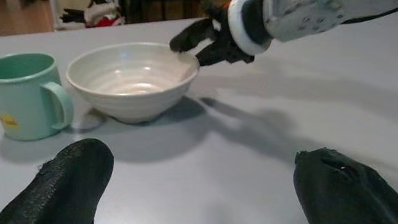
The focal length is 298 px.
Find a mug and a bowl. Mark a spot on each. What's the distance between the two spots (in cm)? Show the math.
Mug: at (24, 94), depth ≈ 30.1 cm
Bowl: at (131, 80), depth ≈ 41.0 cm
Offset in the image plane ≈ 9.9 cm
Depth offset = 41.0 - 30.1 = 10.9 cm
Distance = √(offset in the image plane² + depth offset²) = √(9.9² + 10.9²) = 14.7 cm
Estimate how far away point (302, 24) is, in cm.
26.2
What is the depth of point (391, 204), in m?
0.064
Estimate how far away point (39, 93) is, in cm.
30.7
